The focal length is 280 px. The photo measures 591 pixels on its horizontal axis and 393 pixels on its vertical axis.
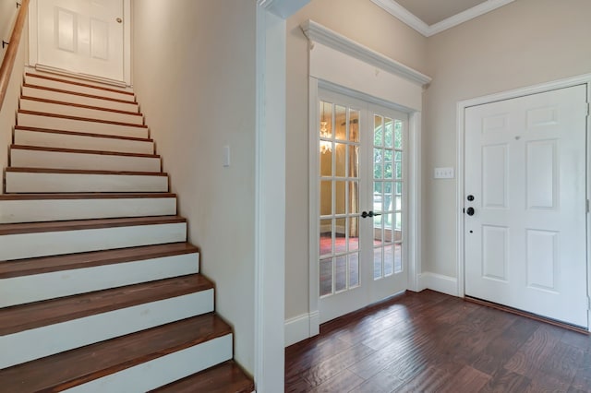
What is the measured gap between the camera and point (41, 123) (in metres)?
2.66

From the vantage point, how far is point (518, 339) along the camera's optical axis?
2174 millimetres

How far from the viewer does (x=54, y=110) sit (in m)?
2.95

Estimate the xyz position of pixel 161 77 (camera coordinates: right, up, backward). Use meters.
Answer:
(-1.33, 1.19, -2.80)

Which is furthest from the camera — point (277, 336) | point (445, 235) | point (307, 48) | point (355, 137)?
point (445, 235)

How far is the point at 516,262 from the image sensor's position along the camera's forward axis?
2686 mm

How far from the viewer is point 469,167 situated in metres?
2.97

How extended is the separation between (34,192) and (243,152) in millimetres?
1778

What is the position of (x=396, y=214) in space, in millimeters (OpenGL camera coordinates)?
(1105, -197, -3088)

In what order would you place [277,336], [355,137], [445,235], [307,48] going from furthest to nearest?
[445,235] → [355,137] → [307,48] → [277,336]

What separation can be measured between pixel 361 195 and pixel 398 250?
2.91 feet

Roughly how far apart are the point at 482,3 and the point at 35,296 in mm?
4266

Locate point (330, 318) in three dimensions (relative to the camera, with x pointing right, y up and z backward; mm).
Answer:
(299, -1057, -2441)

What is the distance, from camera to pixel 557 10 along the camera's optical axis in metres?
2.43

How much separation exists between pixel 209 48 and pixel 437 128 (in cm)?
258

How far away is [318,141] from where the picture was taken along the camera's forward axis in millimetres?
2270

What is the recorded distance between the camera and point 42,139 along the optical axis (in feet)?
8.13

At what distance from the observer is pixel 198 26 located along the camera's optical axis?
6.74ft

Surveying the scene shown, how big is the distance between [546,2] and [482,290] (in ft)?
8.92

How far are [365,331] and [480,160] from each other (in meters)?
2.06

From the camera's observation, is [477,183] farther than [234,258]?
Yes

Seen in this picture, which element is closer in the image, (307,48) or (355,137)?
(307,48)
